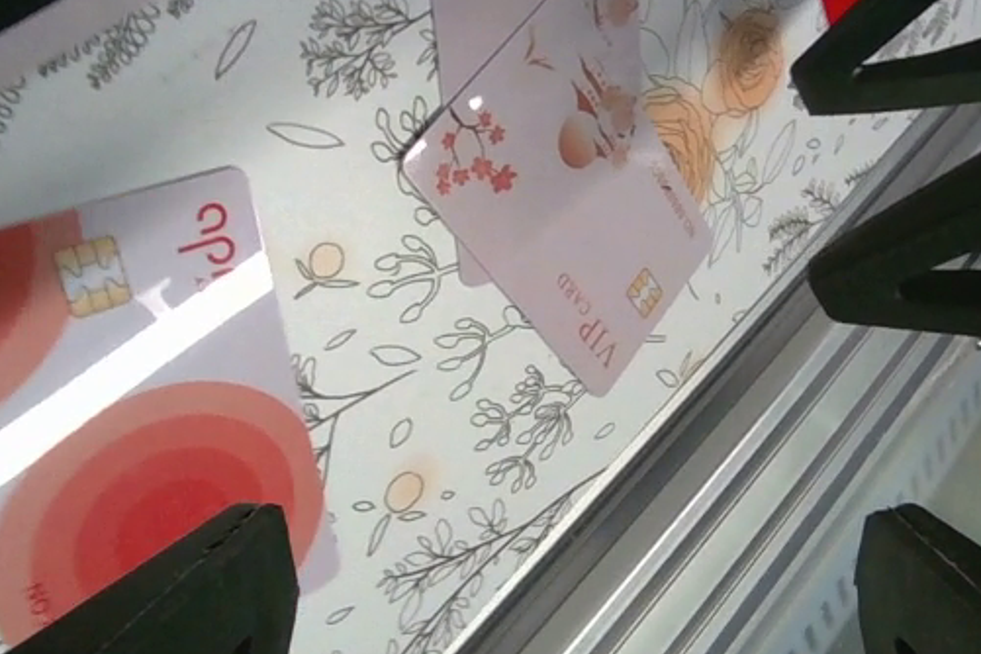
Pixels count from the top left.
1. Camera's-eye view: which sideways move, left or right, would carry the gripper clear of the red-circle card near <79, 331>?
right
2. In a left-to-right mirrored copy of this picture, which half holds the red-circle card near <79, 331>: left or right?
right
